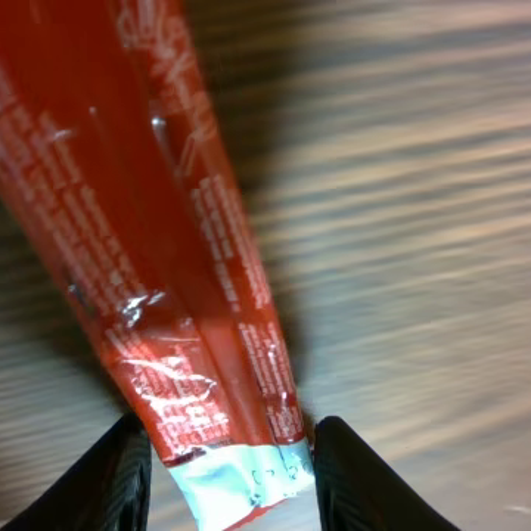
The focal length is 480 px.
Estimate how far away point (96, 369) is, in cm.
9.2
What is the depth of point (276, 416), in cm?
8.9
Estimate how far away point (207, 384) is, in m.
0.082
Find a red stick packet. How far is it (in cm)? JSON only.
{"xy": [62, 78], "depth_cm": 5.6}
